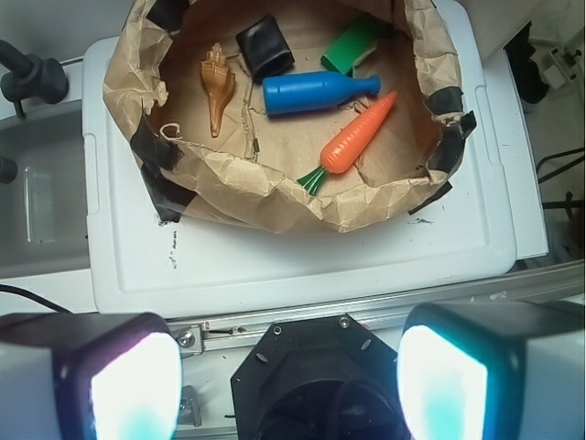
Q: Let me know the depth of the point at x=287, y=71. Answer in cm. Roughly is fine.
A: 30cm.
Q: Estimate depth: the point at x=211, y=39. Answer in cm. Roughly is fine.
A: 30cm.
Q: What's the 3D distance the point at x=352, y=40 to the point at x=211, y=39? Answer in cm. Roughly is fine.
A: 14cm.
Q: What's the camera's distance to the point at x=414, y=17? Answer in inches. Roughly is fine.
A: 8in.
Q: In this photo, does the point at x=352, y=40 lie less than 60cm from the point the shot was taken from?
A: Yes.
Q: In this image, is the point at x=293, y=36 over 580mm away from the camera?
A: No.
